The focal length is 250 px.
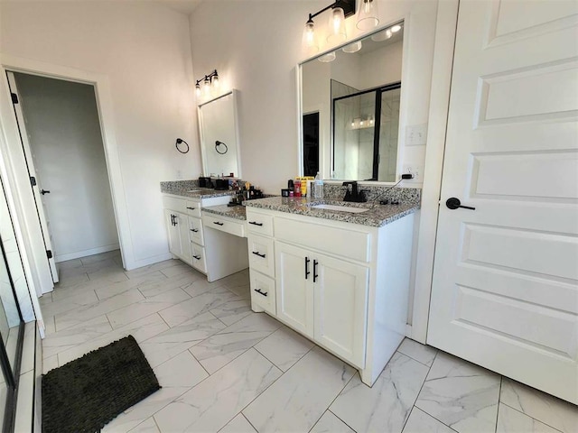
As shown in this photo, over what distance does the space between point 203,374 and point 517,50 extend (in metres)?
2.27

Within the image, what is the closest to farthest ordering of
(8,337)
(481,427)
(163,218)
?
(481,427) → (8,337) → (163,218)

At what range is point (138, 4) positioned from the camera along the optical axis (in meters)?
2.73

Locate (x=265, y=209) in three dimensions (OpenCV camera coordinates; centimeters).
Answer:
(-15, -5, 170)

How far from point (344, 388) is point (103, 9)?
3858 millimetres

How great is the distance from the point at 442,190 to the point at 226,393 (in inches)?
63.6

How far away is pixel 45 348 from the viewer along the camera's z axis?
1.71 meters

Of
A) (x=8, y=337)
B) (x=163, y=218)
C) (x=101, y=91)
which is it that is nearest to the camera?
(x=8, y=337)

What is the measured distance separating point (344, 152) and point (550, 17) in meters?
1.14

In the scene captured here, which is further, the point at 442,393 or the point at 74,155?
the point at 74,155

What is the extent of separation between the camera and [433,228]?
1492mm

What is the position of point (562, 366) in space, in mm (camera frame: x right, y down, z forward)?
(1303, 717, 1215)

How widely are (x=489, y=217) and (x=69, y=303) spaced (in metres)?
3.23

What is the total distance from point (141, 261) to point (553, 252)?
3537 millimetres

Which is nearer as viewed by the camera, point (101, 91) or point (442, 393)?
point (442, 393)

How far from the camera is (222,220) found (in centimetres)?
220

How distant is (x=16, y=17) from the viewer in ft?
7.06

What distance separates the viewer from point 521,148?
1.18m

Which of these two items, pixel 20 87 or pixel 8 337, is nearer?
pixel 8 337

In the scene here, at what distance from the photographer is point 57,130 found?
10.4 feet

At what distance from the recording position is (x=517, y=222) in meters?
1.23

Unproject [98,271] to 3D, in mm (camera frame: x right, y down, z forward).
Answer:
(-2208, 645, 2957)

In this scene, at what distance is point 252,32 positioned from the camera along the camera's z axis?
7.80ft
